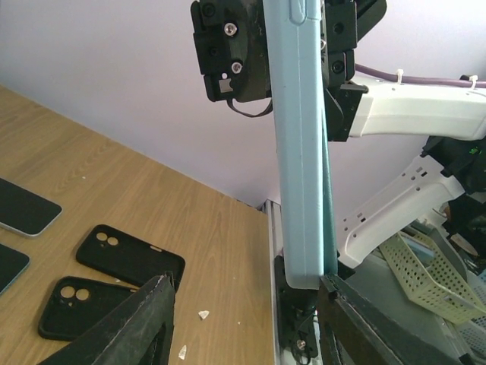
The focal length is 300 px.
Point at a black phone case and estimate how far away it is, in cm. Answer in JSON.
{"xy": [132, 260], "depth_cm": 44.2}
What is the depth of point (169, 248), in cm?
50.7
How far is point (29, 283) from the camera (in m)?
0.353
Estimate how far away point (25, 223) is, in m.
0.400
